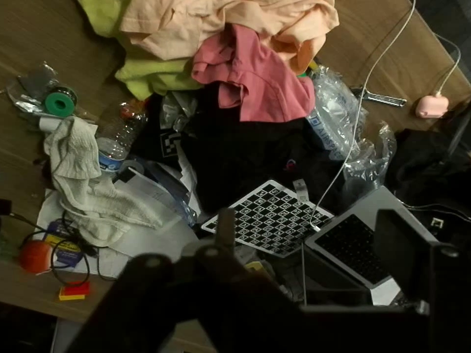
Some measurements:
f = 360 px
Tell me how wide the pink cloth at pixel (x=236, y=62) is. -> Close to 12 centimetres.
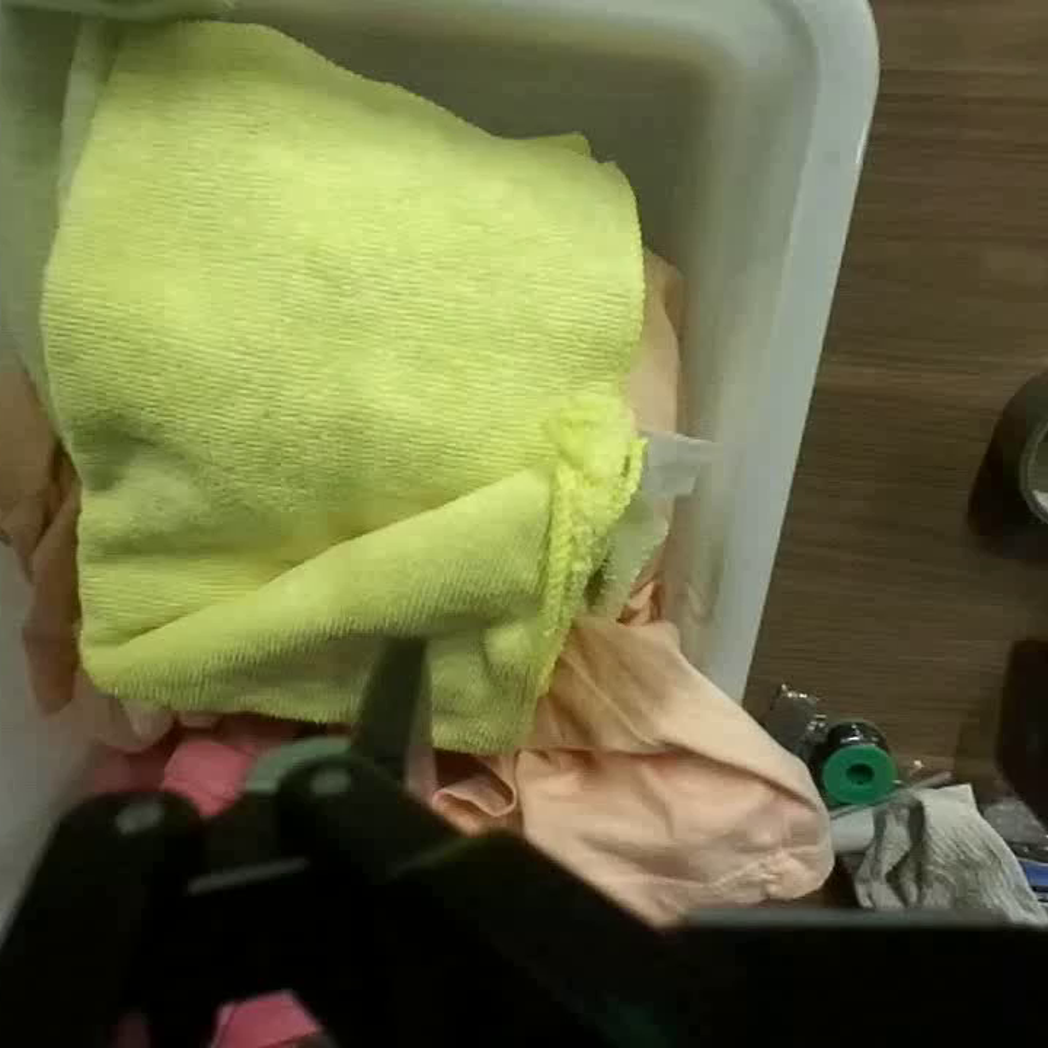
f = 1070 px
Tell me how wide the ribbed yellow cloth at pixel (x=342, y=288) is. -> Close to 16 centimetres.
